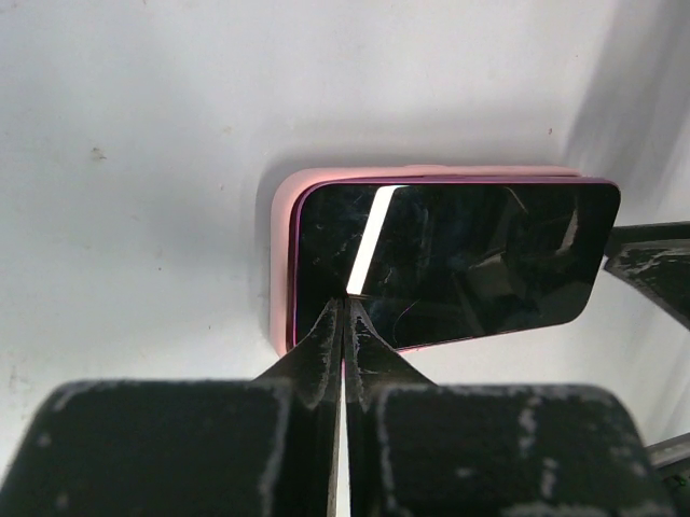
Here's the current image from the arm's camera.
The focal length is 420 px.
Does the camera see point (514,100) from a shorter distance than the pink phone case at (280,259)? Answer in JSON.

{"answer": false}

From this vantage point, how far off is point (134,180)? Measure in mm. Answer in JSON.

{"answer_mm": 119}

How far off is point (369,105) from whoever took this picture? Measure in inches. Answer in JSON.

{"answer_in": 5.7}

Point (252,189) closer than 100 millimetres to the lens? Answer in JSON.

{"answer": false}

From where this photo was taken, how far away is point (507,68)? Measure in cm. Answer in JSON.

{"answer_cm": 16.6}

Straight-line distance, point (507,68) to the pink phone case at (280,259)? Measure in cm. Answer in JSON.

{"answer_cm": 11.7}

